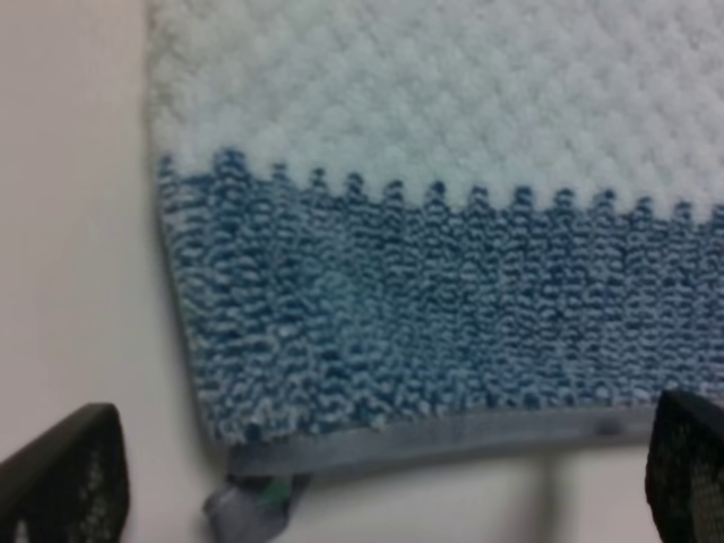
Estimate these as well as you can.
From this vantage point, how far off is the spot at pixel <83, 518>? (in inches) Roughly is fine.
about 4 inches
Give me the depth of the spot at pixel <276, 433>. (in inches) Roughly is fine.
about 4 inches
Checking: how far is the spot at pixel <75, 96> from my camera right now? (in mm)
about 127 millimetres
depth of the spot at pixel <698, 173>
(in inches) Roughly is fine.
about 5 inches
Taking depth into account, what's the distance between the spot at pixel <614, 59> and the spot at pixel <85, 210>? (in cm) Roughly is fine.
about 10 centimetres
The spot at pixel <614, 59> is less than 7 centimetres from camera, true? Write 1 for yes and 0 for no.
0
